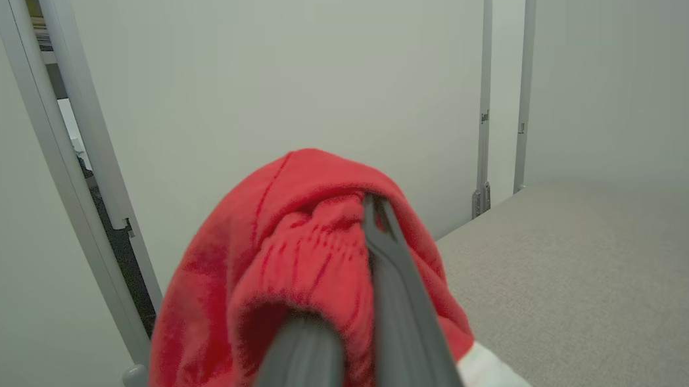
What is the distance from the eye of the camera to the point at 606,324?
37.4cm

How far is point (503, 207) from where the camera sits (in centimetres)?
70.8

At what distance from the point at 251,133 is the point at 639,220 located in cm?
75.2

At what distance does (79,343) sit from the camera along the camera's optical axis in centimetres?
50.6

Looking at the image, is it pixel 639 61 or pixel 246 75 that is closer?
pixel 246 75

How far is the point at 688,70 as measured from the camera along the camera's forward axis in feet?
1.915

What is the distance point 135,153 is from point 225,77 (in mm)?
178

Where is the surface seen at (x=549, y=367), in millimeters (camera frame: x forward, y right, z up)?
(337, 220, -188)

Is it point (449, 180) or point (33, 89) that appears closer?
point (33, 89)

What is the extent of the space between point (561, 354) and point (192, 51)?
63.3 centimetres

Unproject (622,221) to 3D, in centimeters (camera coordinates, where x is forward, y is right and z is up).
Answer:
(57.7, 53.2, -5.5)

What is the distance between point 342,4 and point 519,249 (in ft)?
1.854

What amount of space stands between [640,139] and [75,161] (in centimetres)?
110.8

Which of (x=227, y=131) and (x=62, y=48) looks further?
(x=227, y=131)

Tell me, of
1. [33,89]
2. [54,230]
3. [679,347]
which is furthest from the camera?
[54,230]

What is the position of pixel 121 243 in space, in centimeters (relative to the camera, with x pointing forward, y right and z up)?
(50.9, -34.2, -7.6)

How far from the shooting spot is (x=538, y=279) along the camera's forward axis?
1.524 ft

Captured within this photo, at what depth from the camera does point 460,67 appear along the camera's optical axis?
35.17 inches

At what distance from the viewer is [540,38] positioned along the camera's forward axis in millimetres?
802

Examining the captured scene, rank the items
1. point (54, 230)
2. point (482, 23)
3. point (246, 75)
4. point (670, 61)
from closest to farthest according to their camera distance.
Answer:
point (54, 230), point (246, 75), point (670, 61), point (482, 23)

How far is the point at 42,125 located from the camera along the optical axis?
41.4 cm

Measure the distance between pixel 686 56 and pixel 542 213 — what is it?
1.462 feet

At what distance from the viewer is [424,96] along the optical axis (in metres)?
0.835
